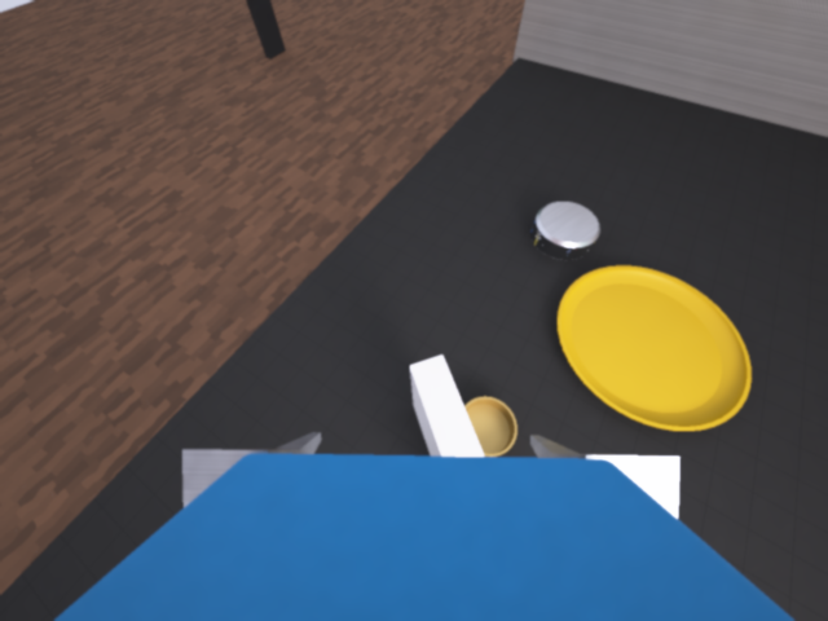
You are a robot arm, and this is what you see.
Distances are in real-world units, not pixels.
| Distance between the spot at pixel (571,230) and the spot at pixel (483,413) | 270 millimetres |
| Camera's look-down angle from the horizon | 60 deg |
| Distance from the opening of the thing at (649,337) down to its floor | 12 millimetres |
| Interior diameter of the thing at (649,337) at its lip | 199 millimetres |
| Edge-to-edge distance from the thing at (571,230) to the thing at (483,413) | 227 millimetres |
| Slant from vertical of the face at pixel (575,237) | 87 deg |
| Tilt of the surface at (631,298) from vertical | 90 deg |
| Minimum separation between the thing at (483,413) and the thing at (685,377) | 91 millimetres |
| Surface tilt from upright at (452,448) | 90 deg |
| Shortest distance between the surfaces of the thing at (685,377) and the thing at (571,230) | 31 millimetres |
